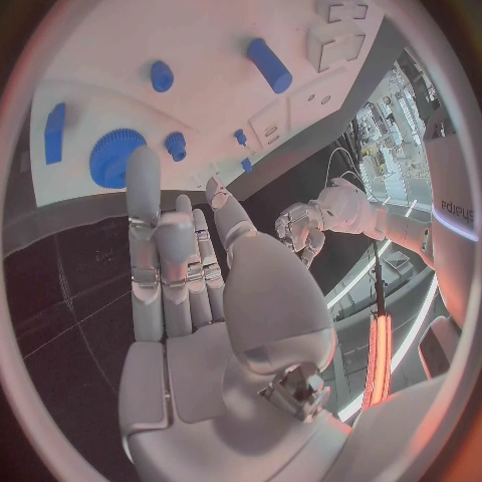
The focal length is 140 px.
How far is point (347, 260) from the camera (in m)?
1.179
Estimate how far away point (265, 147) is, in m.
0.256
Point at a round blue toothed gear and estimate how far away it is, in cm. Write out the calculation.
Position in the image: (175, 143)
Opposite edges: (175, 133), (175, 161)
Size in the image = 161 − 133 = 28 px
Actual size ≈ 2.5 cm
Distance = focal length × actual size / size in the image = 140 × 2.5 / 28 = 12.5 cm
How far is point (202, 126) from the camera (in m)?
0.131
